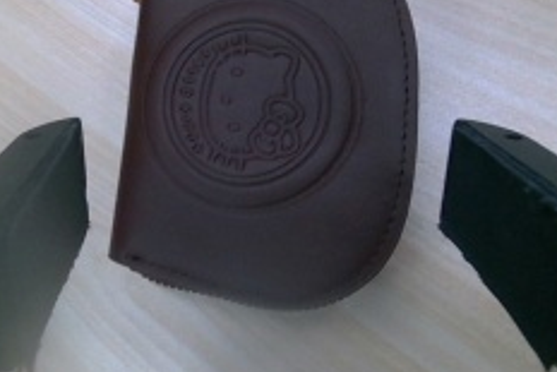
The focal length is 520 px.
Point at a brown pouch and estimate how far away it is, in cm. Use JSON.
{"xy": [270, 150], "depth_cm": 14.7}
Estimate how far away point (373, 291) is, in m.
0.159
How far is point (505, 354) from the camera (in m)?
0.146
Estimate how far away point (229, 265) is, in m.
0.145
